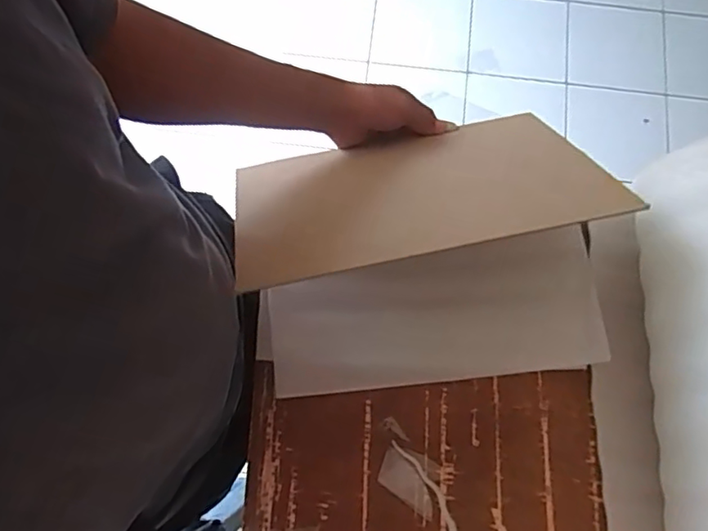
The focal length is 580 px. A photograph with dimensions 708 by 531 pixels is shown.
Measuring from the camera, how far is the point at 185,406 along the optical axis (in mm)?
392

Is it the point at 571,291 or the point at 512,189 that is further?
the point at 571,291

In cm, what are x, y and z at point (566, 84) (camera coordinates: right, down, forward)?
(66.6, -56.8, 180.8)

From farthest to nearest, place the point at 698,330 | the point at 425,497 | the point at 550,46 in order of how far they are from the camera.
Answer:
the point at 550,46, the point at 425,497, the point at 698,330

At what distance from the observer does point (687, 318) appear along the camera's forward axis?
0.478 metres

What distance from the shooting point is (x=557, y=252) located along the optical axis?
59.5 centimetres

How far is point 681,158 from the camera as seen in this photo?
525 millimetres

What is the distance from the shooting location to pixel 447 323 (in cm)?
60.6

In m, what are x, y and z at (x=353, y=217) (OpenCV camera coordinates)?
(0.000, -0.042, 0.511)

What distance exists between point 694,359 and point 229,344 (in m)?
0.373

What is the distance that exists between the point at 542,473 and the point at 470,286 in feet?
0.663

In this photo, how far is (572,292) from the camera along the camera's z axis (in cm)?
58.4

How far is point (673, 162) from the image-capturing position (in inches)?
20.70

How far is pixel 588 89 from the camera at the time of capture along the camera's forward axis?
1.809m

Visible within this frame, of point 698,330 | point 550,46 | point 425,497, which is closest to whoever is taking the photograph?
point 698,330

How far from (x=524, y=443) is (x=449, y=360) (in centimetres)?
11.5

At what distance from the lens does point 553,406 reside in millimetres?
600

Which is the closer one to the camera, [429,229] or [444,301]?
[429,229]

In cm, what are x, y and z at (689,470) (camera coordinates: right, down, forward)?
(26.0, 15.9, 44.6)

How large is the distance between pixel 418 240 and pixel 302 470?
0.277 m

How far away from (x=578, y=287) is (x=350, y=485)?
0.305 m

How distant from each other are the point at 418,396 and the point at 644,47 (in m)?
1.775

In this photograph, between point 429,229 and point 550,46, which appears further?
point 550,46
